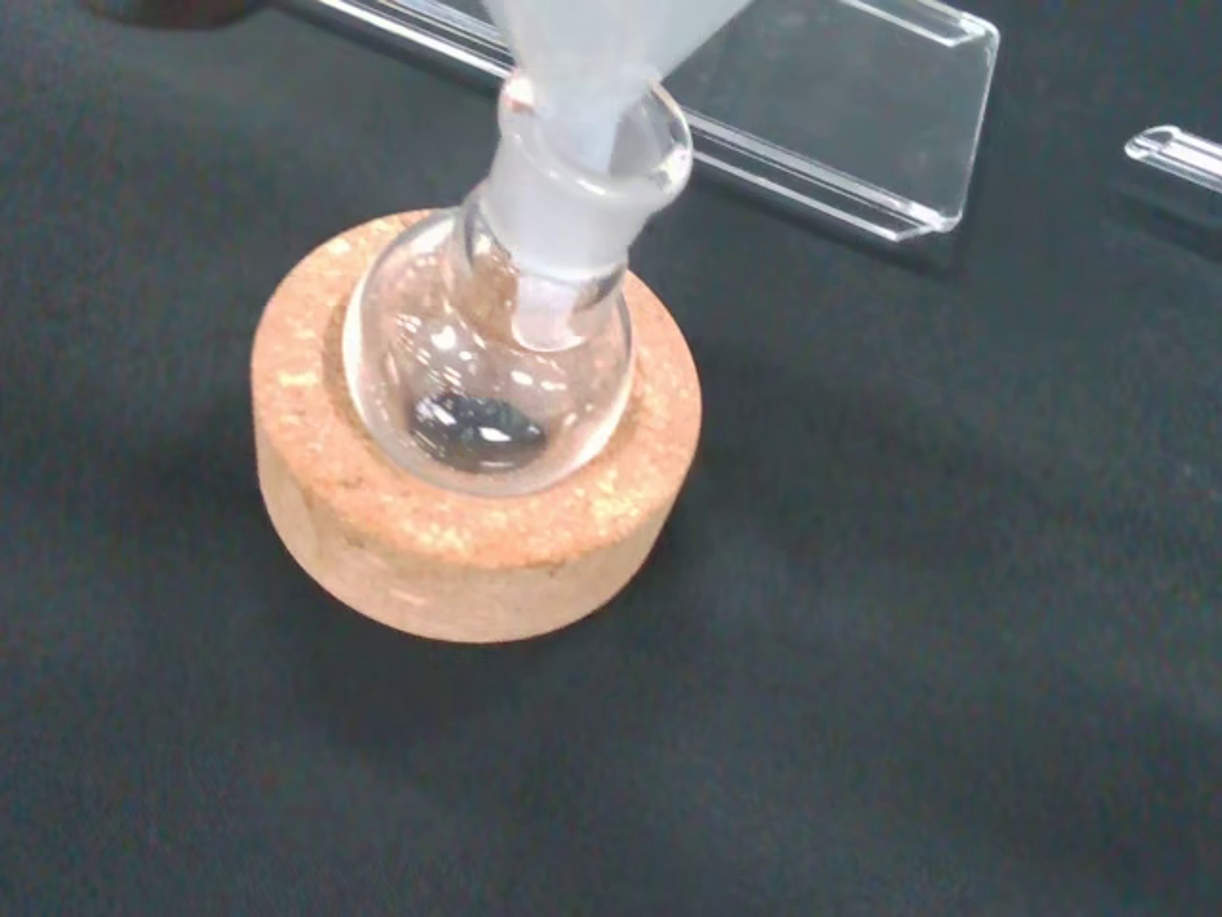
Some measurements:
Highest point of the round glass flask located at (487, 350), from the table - 9.0 cm
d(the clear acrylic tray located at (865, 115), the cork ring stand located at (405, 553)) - 19.2 cm
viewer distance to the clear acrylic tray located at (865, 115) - 30.8 cm
